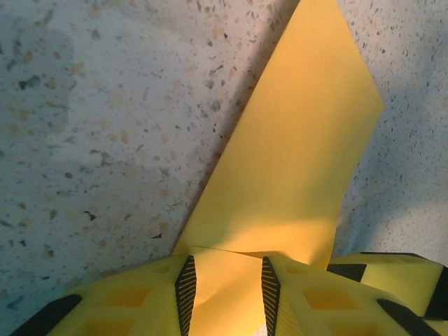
How far ahead of the fingertips, along the gripper's axis, is the paper seen at (294, 154)?
about 37 millimeters

I'm aiming for the paper seen at (294, 154): left or right from here?
right

